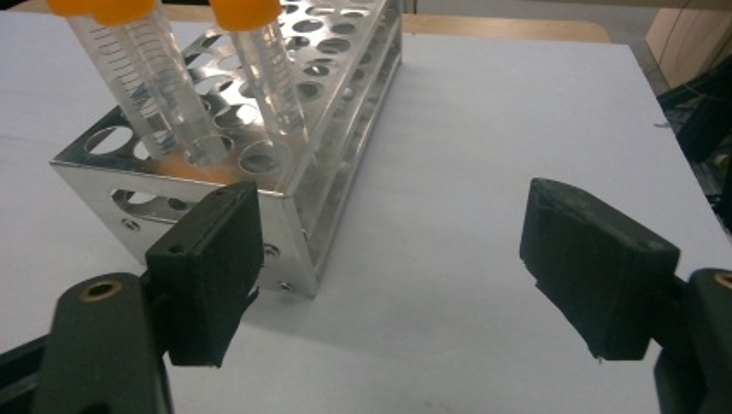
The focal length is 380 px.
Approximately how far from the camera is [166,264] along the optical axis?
0.220 ft

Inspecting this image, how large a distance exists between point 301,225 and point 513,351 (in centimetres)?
10.7

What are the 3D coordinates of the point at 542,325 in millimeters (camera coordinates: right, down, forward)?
(80, 54, 169)

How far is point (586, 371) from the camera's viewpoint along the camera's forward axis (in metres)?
0.155

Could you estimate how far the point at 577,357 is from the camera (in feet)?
0.519

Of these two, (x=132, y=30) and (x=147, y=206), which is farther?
(x=147, y=206)

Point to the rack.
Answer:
[335,112]

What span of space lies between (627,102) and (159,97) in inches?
12.51

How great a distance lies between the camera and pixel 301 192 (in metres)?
0.161

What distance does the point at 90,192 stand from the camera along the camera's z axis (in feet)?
0.521

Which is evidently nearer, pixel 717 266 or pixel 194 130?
pixel 194 130

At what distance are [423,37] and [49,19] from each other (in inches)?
17.79

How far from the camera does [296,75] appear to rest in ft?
0.600

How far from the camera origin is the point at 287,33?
0.712ft

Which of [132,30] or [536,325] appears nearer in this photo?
[132,30]

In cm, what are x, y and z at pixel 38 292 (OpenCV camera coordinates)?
(-17.0, 4.5, 19.4)

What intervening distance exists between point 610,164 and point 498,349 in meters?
0.155

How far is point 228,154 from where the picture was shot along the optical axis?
0.475ft
